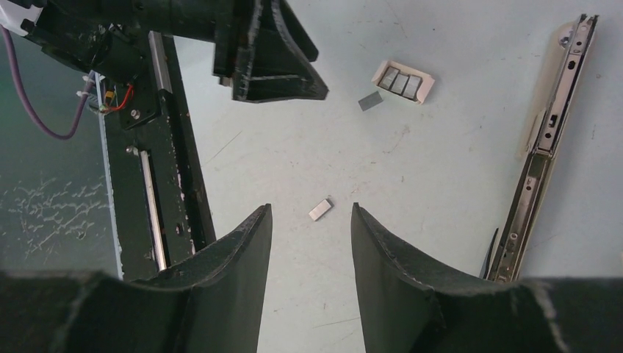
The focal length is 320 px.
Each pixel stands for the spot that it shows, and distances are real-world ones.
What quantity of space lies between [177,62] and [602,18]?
533 mm

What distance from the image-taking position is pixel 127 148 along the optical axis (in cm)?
47.6

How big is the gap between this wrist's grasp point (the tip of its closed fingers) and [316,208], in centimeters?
22.0

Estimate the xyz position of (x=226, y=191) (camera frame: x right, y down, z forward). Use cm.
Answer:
(-11.4, 2.0, 41.5)

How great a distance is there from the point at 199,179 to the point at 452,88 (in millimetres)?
343

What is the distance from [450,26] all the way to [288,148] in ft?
0.781

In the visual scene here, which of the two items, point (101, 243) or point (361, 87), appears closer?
point (361, 87)

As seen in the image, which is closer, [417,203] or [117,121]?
[417,203]

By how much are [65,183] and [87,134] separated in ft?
0.284

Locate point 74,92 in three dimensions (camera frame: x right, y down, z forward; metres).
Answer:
(-0.416, -0.146, 0.544)

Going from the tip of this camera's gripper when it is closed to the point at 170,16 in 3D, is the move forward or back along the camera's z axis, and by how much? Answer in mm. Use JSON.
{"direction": "forward", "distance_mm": 74}

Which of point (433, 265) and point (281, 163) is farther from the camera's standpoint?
point (281, 163)

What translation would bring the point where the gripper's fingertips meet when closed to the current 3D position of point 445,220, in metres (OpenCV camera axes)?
(0.138, 0.028, 0.178)

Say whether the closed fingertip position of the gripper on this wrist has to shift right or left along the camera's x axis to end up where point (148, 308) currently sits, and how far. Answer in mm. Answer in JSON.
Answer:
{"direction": "left", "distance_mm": 21}

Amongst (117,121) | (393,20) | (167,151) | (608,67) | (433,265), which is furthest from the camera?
(117,121)

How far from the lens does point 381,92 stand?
1.230 ft

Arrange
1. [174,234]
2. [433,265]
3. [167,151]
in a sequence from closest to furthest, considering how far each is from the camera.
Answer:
[433,265]
[174,234]
[167,151]

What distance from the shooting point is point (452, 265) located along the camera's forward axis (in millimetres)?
317

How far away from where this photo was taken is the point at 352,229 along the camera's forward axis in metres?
0.170

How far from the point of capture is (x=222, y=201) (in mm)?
413

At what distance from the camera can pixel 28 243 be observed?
506mm

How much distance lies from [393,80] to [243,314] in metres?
0.338

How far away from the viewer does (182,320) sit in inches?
1.99

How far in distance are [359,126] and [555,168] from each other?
0.660 ft

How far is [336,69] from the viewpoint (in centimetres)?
39.9

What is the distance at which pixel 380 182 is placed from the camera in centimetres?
35.5

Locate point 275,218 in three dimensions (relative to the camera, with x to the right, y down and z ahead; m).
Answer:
(-0.047, 0.050, 0.386)
